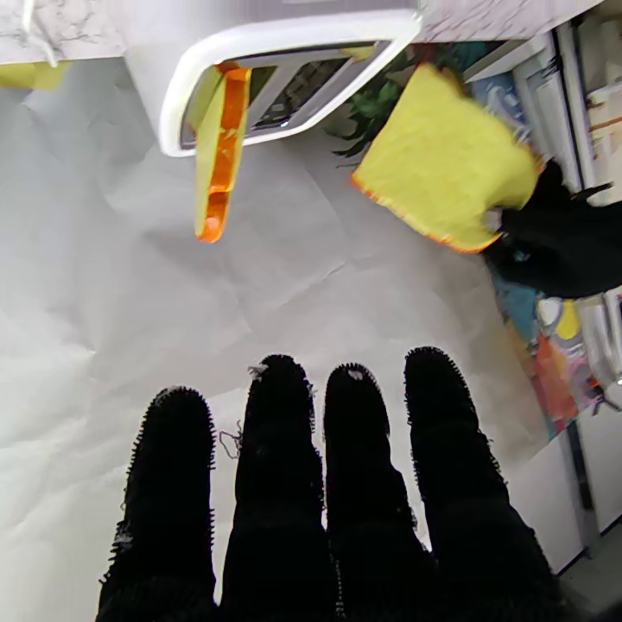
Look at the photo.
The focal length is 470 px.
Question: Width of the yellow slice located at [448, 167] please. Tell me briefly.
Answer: Best guess: 4.3 in.

